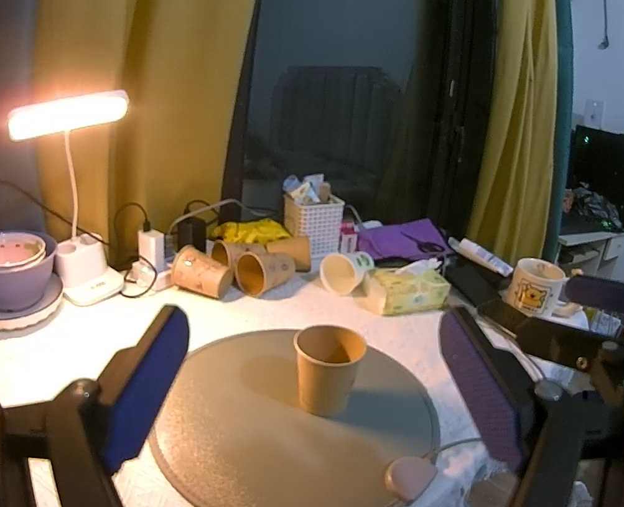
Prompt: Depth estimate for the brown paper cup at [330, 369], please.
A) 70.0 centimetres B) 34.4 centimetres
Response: B

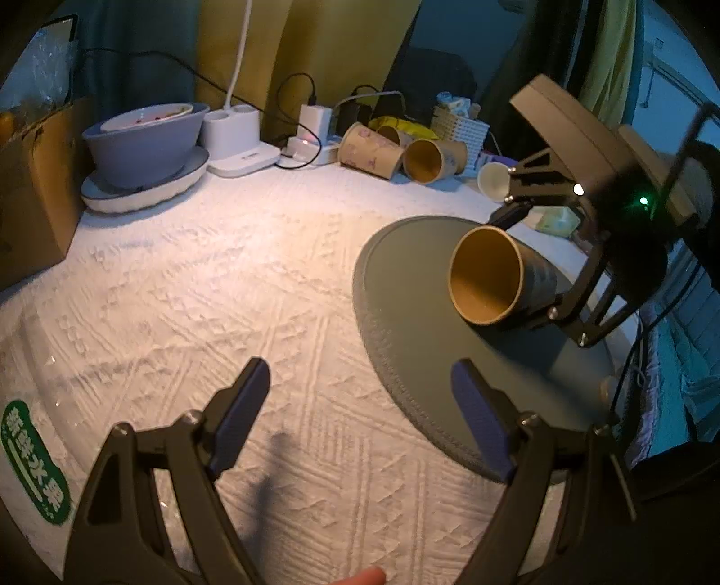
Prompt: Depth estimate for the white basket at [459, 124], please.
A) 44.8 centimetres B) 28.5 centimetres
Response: A

